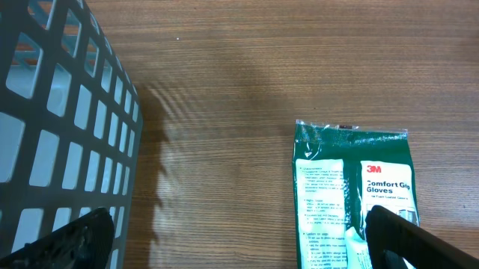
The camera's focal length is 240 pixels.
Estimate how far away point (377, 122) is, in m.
0.30
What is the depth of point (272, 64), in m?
0.32
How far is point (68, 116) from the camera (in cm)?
13.8
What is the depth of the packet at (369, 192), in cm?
26.4
